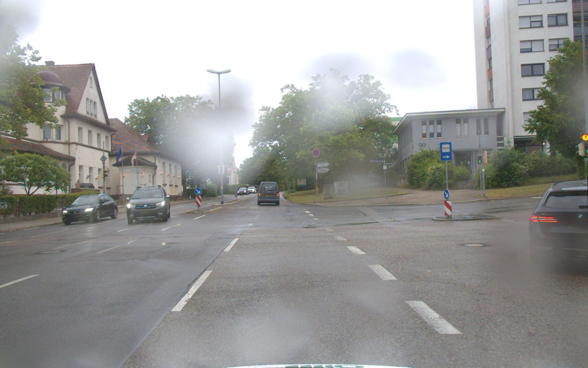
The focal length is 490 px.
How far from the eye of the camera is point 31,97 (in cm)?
2491

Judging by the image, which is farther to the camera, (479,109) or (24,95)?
(479,109)

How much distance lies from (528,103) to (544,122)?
20.2 meters

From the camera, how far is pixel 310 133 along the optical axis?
47.5 metres

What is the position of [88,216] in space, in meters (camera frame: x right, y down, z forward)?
(-11.06, 1.81, 26.04)

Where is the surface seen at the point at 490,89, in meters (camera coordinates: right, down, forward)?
(24.94, -11.28, 64.27)

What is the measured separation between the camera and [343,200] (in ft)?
138

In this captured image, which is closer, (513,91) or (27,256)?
(27,256)

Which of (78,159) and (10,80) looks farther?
(78,159)

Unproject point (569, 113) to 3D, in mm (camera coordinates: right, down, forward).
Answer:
(19677, -4660, 35989)

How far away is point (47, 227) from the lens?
1058 inches

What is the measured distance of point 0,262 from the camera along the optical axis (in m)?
11.8

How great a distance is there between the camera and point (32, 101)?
24.9 meters

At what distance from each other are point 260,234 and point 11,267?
7.98 m

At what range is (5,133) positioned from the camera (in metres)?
24.1

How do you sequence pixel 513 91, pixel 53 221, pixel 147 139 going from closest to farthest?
pixel 53 221, pixel 513 91, pixel 147 139

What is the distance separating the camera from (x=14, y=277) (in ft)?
30.0

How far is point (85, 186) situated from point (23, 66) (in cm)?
2531

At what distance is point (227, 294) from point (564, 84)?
3838 cm

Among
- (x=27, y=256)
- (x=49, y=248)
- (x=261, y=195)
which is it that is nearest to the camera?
(x=27, y=256)

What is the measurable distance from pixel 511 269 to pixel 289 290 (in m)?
3.76

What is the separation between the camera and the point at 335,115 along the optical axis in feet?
159

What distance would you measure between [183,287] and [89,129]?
45914mm
